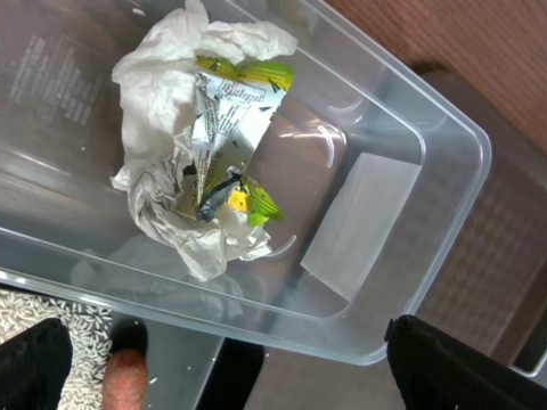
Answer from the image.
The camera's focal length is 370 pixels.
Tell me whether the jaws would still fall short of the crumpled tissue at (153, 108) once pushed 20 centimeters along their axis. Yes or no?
No.

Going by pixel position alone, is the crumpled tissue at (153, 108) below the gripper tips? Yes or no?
No.

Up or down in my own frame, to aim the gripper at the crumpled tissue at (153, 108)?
Up.

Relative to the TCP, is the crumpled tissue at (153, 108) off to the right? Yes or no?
No.

